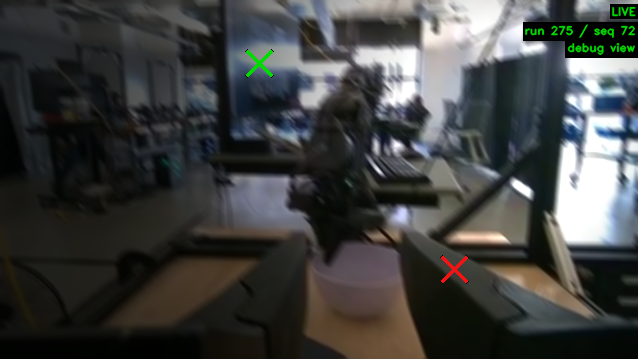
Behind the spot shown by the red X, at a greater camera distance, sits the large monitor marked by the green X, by 1.2 metres.
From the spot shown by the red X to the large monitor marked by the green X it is 1.3 metres.
